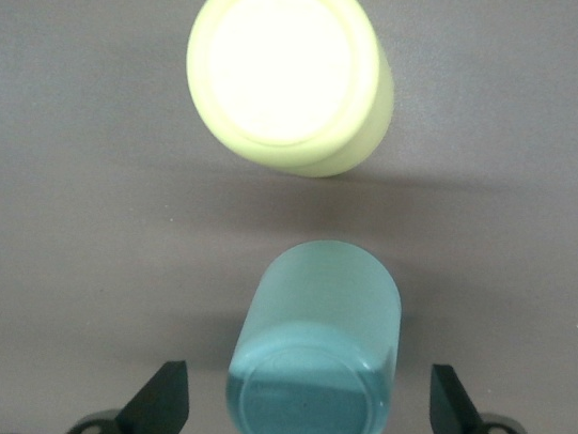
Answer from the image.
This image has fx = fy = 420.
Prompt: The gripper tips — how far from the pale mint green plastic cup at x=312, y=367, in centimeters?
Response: 3.4 centimeters

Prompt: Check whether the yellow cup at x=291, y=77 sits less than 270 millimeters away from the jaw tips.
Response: yes

